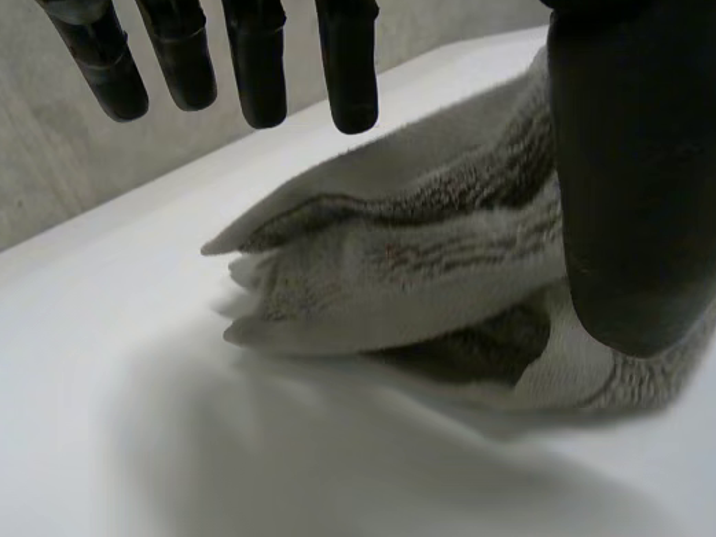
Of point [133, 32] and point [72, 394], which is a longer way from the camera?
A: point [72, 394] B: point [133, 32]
B
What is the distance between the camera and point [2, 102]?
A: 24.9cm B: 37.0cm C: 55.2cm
C
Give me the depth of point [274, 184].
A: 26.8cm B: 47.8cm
B
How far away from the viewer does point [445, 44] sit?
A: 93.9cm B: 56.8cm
A
